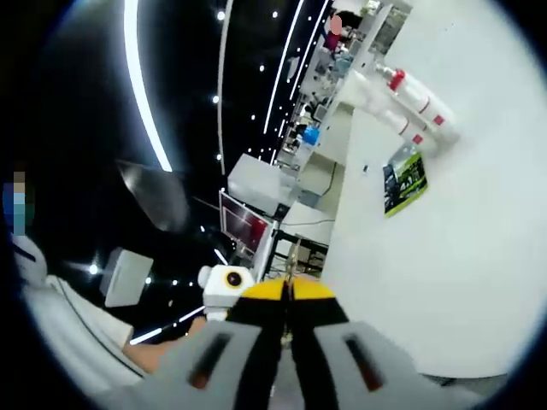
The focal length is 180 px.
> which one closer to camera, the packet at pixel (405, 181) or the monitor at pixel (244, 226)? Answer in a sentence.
The packet is closer.
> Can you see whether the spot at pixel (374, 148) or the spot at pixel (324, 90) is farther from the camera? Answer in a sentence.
The spot at pixel (324, 90) is more distant.
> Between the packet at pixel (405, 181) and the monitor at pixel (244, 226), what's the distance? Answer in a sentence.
That's roughly 63 cm.
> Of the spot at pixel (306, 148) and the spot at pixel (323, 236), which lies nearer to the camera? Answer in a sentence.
The spot at pixel (323, 236) is nearer the lens.
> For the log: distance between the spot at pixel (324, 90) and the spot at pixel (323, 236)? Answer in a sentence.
I get 445 cm.
